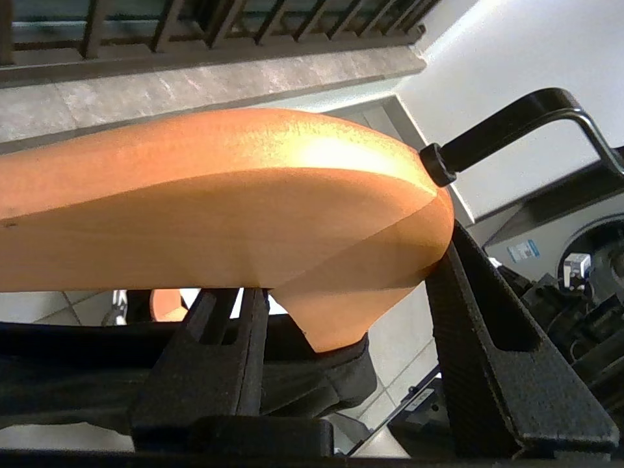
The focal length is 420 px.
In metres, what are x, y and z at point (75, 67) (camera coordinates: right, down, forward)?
(-0.410, -0.290, 0.736)

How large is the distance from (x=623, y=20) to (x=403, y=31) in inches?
23.05

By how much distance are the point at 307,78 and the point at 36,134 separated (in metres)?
0.685

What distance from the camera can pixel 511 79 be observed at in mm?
1344

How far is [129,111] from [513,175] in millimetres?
1226

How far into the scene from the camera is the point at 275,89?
3.602 ft

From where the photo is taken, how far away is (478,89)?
1424 millimetres

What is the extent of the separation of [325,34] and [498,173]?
30.86 inches

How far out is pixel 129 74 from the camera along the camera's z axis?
836 millimetres

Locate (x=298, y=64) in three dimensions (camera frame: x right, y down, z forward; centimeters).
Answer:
(-3.7, -45.6, 114.5)

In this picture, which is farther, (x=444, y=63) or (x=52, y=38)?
(x=444, y=63)

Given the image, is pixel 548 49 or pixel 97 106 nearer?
pixel 97 106

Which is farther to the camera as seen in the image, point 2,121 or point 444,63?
point 444,63

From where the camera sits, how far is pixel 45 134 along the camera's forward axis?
0.731m

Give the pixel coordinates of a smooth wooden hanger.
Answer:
(167,201)

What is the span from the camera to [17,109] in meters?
0.710

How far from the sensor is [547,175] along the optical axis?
4.558ft

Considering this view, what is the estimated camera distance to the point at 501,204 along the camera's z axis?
152.6cm
